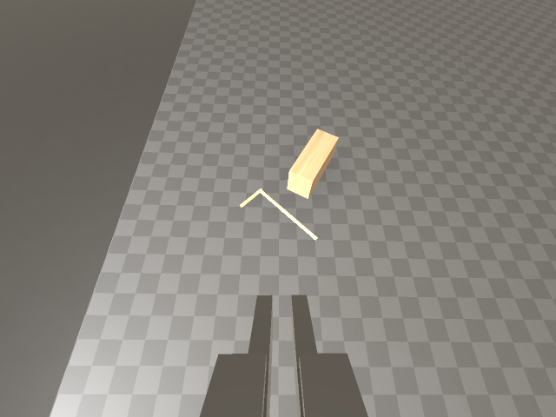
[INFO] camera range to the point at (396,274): 20.5 centimeters.
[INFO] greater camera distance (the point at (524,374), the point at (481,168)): The point at (481,168).
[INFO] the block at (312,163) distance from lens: 22.4 centimeters.
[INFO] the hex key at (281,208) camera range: 22.9 centimeters.
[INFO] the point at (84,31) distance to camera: 169.9 centimeters.
